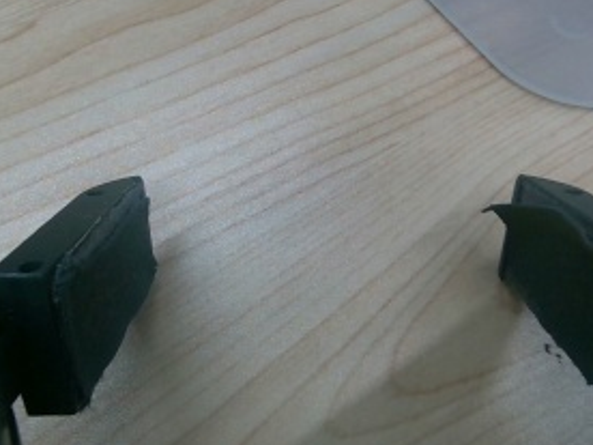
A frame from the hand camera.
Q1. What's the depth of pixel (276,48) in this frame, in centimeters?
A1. 12.8

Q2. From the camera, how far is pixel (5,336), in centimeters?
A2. 6.5

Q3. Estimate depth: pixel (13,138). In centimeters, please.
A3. 11.7

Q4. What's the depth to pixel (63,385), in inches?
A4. 2.7

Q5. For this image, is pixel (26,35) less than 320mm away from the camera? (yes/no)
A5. Yes.

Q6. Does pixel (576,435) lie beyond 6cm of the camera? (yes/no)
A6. Yes.

